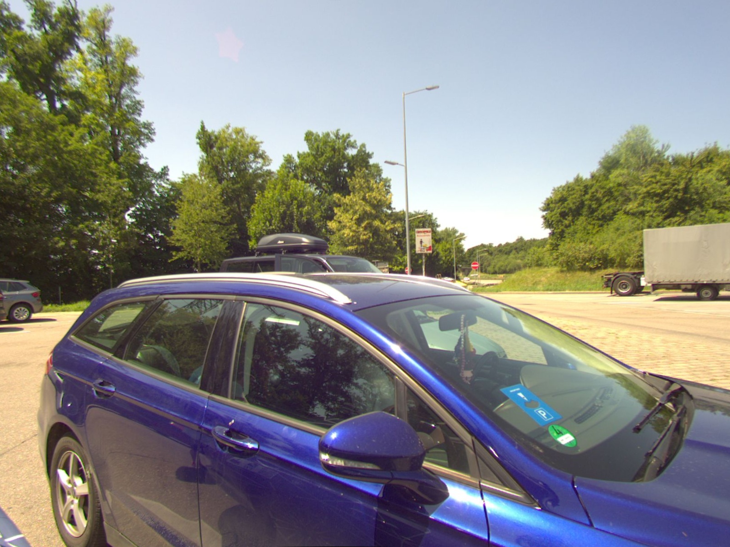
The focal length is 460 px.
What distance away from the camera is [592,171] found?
51.0 meters

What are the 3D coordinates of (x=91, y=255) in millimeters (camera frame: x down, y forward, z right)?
(-1032, 26923, -16774)

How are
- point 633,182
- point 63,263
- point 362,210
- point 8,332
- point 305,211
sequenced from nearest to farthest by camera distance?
1. point 8,332
2. point 362,210
3. point 63,263
4. point 305,211
5. point 633,182

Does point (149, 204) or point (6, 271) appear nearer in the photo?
point (6, 271)

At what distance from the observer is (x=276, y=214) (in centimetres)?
3339

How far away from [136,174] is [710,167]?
49571 millimetres

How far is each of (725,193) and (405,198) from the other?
3158 cm

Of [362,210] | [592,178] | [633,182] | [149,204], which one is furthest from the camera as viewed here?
[592,178]

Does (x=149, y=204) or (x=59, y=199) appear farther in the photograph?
(x=149, y=204)

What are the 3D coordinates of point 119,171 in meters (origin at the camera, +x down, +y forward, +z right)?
(-7.55, 33.66, -18.77)

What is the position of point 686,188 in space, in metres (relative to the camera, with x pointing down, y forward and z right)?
(-6.34, 36.58, 24.69)

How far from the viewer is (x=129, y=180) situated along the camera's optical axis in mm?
34381

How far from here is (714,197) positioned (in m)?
37.6

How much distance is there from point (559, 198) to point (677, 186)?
40.9ft

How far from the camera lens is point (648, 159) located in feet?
141

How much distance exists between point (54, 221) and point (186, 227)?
7.80 metres

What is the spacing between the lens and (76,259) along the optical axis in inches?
1017

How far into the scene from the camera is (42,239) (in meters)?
25.2

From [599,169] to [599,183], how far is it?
1726mm

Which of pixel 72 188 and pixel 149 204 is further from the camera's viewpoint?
pixel 149 204

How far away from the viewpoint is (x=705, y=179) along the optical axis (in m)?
37.6

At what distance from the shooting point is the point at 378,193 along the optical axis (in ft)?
80.8

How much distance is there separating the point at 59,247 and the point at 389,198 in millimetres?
17785
